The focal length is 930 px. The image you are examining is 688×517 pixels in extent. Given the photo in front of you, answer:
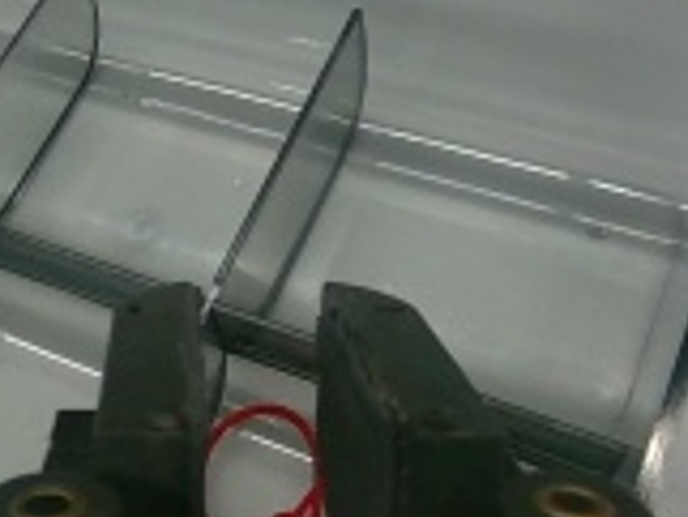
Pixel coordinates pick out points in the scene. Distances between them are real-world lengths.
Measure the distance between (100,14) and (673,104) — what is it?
0.11 metres

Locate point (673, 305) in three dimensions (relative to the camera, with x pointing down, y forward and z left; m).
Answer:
(0.008, 0.155, -0.050)

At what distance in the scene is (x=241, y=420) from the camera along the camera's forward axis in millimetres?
151

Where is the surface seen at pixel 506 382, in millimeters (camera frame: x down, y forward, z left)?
(20, 152, -25)

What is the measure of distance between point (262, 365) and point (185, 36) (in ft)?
0.25

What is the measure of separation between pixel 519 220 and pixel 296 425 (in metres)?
0.05

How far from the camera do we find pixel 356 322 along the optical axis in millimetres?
95

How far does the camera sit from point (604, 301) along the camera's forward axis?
158 mm

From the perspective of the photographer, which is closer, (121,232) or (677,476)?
(677,476)

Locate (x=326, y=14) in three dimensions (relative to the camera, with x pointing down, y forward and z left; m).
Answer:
(-0.045, 0.176, 0.004)

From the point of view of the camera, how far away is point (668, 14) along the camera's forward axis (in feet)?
0.49

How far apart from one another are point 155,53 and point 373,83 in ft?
0.15

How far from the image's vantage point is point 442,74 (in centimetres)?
17.9

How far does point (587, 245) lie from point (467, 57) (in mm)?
42

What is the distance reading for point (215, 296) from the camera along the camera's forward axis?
0.445ft

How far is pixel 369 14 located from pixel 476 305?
5.7 cm

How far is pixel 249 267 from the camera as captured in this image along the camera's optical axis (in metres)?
0.15

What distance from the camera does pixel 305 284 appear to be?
6.43 inches

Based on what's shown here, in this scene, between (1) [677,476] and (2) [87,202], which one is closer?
(1) [677,476]

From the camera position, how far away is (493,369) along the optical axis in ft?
0.50
